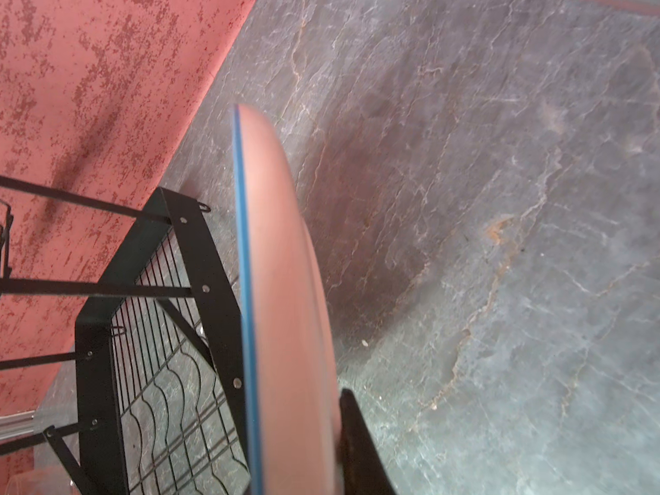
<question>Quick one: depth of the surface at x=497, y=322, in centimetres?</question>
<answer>20.1 centimetres.</answer>
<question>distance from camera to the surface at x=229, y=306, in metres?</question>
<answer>0.295 metres.</answer>
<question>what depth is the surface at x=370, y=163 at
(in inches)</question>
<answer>10.6 inches.</answer>
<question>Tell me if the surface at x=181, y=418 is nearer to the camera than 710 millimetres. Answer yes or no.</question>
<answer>Yes.</answer>
